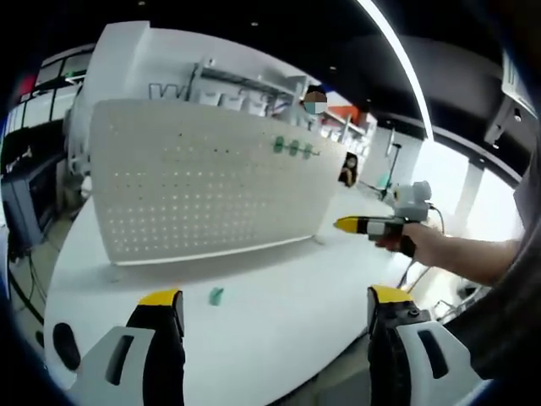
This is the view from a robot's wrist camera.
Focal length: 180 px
How much is the distance from pixel x=286, y=96 to pixel x=276, y=298?
(a) 2102 millimetres
(b) 6928 millimetres
(c) 4655 millimetres
(d) 3128 millimetres
(d)

How far would I have to move to get from pixel x=284, y=304 to pixel x=354, y=86 in a straight line?
(a) 4169 millimetres
(b) 2311 millimetres
(a)

What depth would a depth sensor at the camera report for pixel x=284, y=304?
(a) 605 millimetres
(b) 982 millimetres
(c) 373 millimetres
(d) 1595 millimetres
(c)

I need to know which is nearer the camera, pixel x=338, y=57 or pixel x=276, y=298.
(a) pixel x=338, y=57
(b) pixel x=276, y=298
(b)

Give the depth of pixel x=286, y=96 relative to the camera.
(a) 1635 millimetres
(b) 2687 millimetres
(b)

Pixel x=354, y=86 closer than 2200 millimetres to the lens?
(a) No
(b) Yes
(a)

